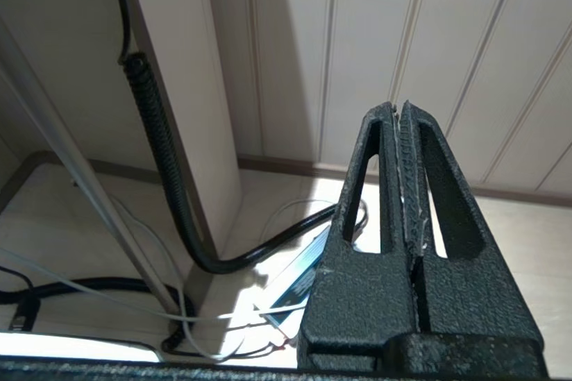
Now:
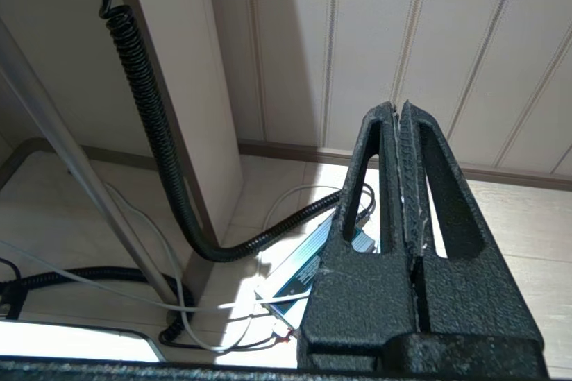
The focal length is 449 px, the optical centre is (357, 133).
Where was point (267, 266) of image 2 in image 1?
[264, 277]
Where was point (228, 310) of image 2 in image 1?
[227, 320]
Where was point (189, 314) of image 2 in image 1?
[190, 324]
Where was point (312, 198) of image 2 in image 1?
[307, 211]
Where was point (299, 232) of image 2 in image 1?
[295, 245]
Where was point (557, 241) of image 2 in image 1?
[541, 254]
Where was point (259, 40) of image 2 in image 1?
[259, 65]
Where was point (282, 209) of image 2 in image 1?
[279, 222]
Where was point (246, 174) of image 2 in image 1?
[244, 188]
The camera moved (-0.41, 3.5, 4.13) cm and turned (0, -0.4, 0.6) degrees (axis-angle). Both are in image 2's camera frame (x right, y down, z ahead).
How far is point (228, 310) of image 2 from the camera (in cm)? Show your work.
In image 1: (227, 320)
Lens distortion: small
With the camera's turn undone = (227, 320) rotated by (0, 0.4, -0.6) degrees = (232, 321)
Shift in y = 321 - 310 = 11 px
Pixels from centre = 321 - 133 = 188 px
Depth = (focal length × move down - pixels from centre × move ahead) / shift = (449 × 3.5 - 188 × 4.13) / 11 = (1571.5 - 776.44) / 11 = 795.06 / 11 = 72.3 cm
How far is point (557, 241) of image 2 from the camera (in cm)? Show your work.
In image 1: (541, 254)
Lens distortion: small
With the camera's turn undone = (541, 254) rotated by (0, 0.4, -0.6) degrees = (546, 252)
Shift in x = 546 - 557 = -11 px
Pixels from centre = 546 - 357 = 189 px
Depth = (focal length × move right - pixels from centre × move ahead) / shift = (449 × (-0.41) - 189 × 4.13) / (-11) = (-184.09 - 780.57) / (-11) = -964.66 / (-11) = 87.7 cm
